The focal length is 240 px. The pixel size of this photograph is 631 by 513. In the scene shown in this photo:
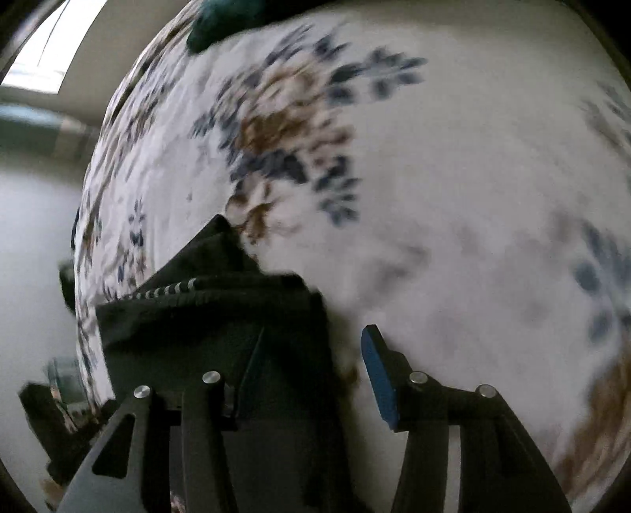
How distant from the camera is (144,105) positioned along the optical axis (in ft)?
1.157

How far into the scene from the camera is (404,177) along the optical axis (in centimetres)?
12.0

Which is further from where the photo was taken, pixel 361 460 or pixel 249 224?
pixel 249 224

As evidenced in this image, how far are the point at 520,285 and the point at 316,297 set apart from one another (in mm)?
110

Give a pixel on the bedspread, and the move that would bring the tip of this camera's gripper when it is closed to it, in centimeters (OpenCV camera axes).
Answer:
(453,197), offset (7.1, -7.3, -2.2)

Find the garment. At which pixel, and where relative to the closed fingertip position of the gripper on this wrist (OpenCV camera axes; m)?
[221,315], offset (-0.057, -0.007, 0.009)

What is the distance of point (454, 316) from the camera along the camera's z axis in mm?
102

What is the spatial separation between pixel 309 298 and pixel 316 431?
0.074 m

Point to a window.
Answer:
(51, 43)

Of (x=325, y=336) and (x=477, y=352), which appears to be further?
(x=325, y=336)

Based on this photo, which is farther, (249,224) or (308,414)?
(249,224)

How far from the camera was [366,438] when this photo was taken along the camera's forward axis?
113 mm

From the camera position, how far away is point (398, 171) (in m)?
0.121

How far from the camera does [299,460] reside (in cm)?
9.6

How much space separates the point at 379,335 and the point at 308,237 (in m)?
0.069

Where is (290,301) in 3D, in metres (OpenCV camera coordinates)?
(-0.012, 0.018, 0.133)

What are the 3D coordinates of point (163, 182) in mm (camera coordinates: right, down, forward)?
(-186, -105, 247)

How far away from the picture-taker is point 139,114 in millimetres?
357

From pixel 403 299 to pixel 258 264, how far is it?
0.092 meters

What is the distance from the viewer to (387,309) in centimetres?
11.6
